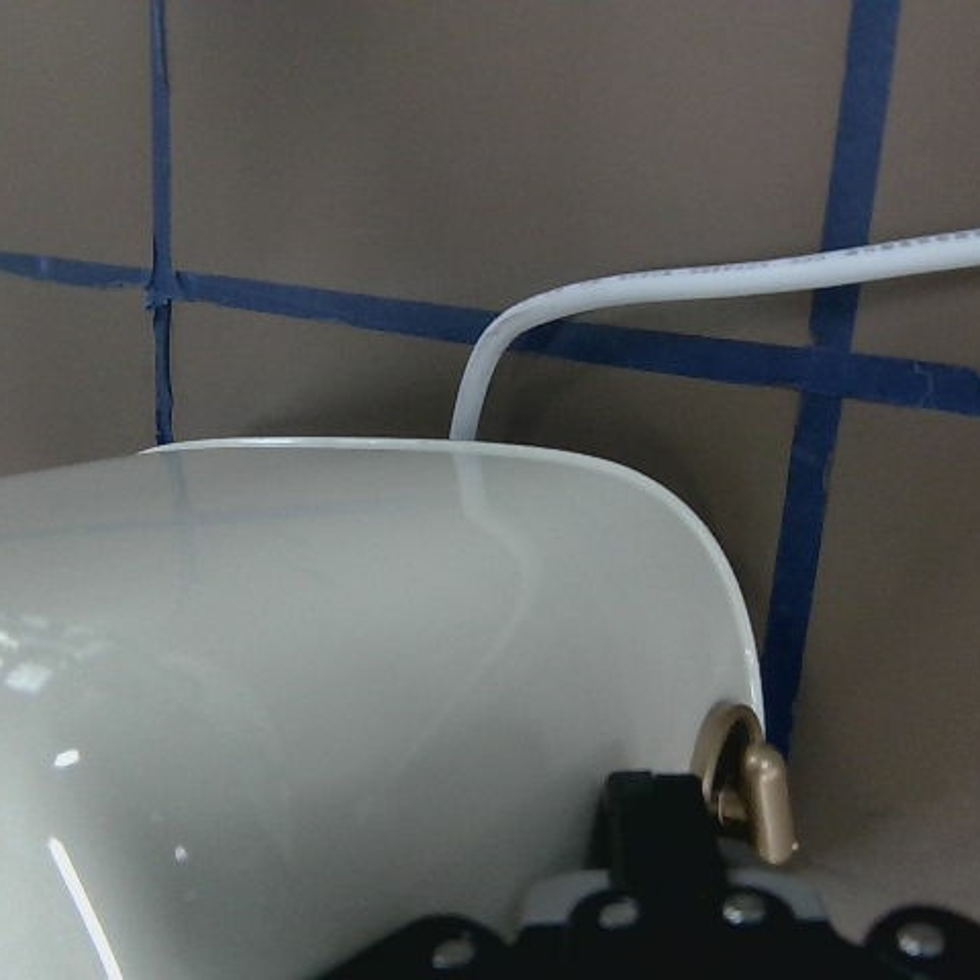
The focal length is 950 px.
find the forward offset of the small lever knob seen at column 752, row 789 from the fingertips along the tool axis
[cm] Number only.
3.2

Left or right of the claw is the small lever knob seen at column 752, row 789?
right

